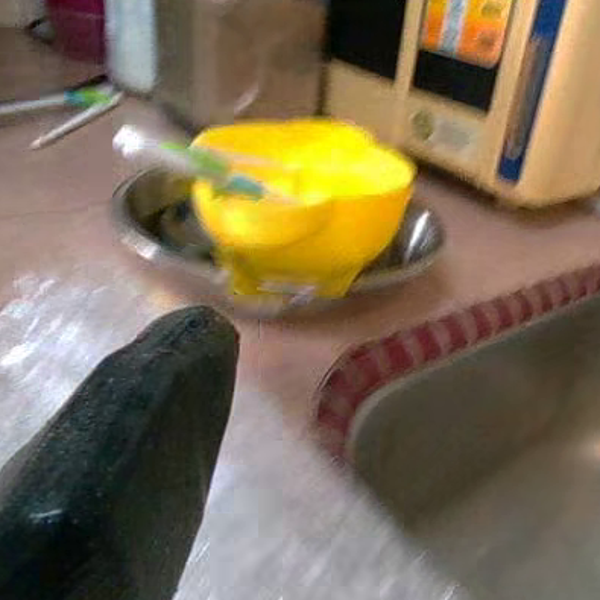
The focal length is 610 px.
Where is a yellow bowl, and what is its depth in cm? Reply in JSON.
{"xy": [324, 224], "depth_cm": 25.5}
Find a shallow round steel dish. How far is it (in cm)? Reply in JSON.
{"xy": [172, 221], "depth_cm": 30.1}
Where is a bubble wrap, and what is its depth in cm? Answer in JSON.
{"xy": [304, 584], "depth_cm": 12.2}
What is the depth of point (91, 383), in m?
0.072
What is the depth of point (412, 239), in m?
0.315
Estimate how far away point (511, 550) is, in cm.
37.4
